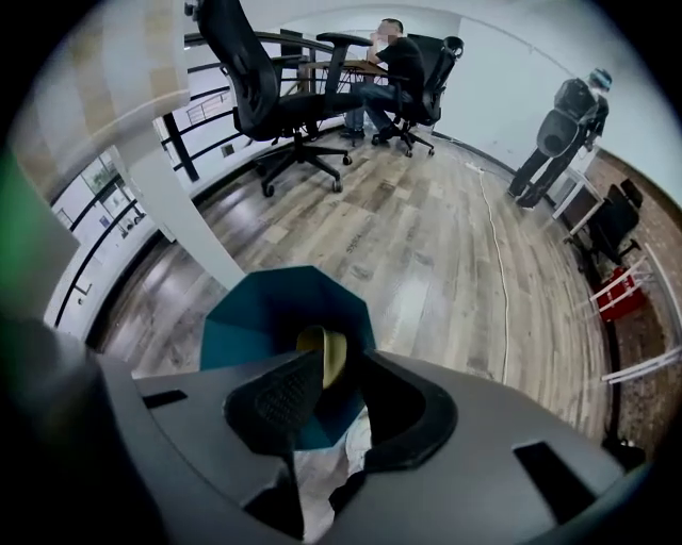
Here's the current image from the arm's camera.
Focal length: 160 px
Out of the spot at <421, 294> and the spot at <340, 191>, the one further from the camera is the spot at <340, 191>.
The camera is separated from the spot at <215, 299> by 47.9 cm.
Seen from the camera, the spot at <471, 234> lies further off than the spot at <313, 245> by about 11.2 cm.
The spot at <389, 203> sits 80.5 cm from the camera.
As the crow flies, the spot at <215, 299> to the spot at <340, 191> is 77.5 cm.
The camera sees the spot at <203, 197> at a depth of 76.4 cm.
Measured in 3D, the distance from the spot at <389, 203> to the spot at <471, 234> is 48.4 cm.
